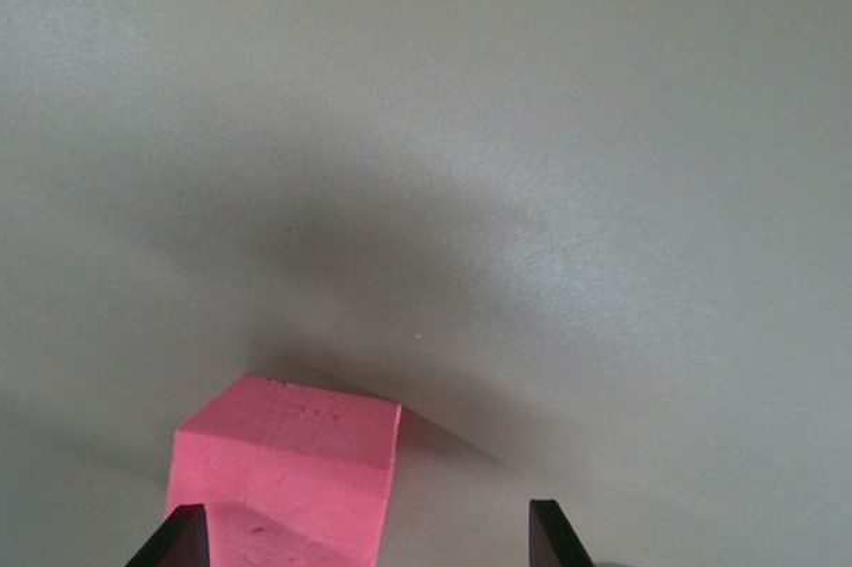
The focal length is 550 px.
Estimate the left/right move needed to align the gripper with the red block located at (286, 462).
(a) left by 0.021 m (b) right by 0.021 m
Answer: a
